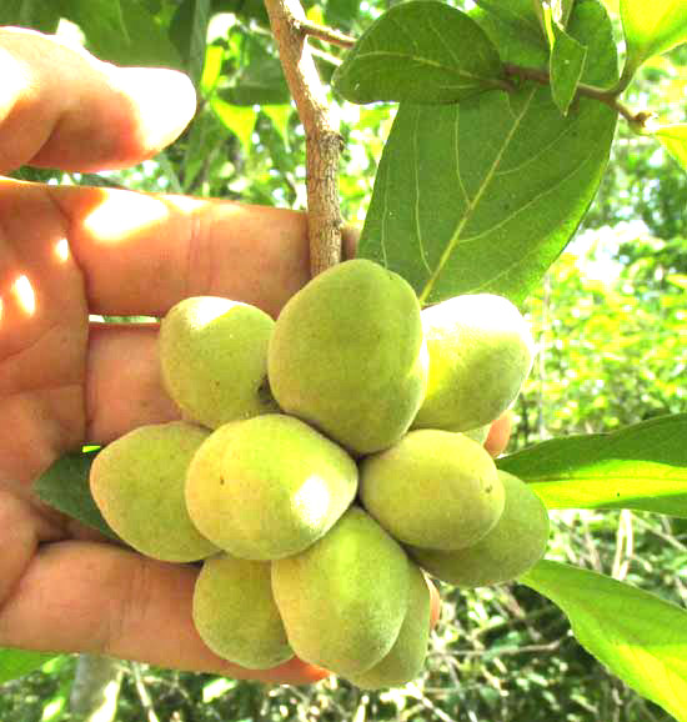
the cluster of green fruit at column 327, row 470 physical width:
6.8 cm
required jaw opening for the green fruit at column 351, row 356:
2.4 cm
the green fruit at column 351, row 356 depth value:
19.1 cm
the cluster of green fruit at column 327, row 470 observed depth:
19.1 cm
